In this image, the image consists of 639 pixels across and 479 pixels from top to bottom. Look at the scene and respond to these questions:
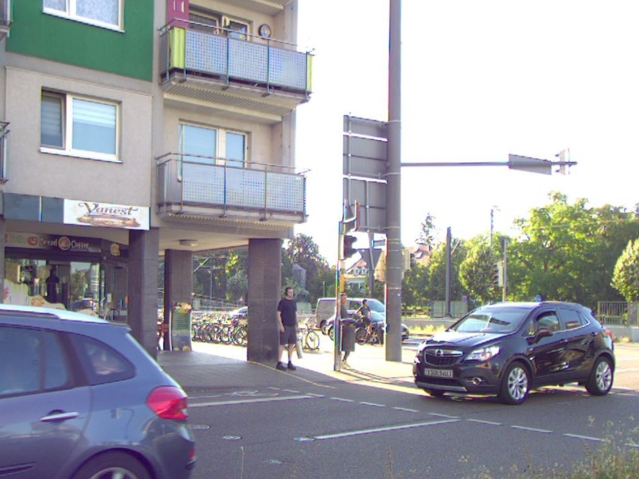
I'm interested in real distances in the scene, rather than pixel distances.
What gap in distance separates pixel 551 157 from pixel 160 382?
22.6 m

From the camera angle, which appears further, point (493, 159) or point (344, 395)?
point (493, 159)

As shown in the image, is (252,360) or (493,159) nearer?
(252,360)

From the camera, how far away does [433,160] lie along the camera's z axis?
21567 mm

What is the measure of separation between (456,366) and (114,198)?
25.7 feet

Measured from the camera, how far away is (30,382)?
3748 mm

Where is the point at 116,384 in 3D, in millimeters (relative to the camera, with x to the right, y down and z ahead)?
(-1267, 874, 4005)

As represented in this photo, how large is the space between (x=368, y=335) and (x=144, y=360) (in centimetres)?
2584

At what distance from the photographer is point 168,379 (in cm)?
423

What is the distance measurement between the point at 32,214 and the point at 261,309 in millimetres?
6456

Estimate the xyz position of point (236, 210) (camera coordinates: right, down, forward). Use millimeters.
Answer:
(-1947, -653, 15564)

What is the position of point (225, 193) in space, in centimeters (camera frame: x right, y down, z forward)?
(-218, -103, 1532)

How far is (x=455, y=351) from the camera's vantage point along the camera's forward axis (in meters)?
11.9

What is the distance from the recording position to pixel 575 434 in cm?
818

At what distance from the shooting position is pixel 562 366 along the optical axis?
1248cm

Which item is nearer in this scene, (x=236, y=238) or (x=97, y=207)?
(x=97, y=207)

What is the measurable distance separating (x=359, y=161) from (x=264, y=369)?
7837mm

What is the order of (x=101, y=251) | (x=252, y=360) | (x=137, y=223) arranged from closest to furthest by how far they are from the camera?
(x=137, y=223) < (x=252, y=360) < (x=101, y=251)

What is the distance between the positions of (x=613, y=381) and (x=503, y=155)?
37.8ft

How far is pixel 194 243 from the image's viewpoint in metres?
20.7

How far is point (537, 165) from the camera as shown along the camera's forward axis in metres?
24.6

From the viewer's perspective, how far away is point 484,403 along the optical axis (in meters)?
10.7

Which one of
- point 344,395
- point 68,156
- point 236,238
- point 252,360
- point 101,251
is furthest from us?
point 236,238
